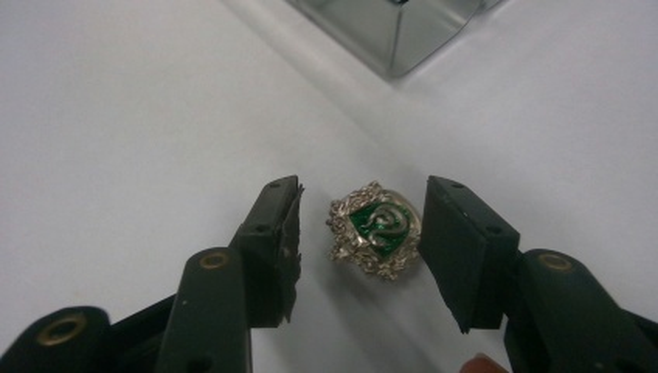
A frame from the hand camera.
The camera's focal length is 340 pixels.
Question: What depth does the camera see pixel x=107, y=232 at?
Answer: That's 13.5 cm.

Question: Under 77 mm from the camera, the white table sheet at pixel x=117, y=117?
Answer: No

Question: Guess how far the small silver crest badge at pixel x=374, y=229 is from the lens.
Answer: 9.7 cm, roughly.

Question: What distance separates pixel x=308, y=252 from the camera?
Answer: 12.8 cm from the camera.

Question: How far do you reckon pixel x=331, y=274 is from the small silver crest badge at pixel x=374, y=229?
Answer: About 3.7 cm.

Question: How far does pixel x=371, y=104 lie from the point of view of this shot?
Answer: 15.2 cm or so.

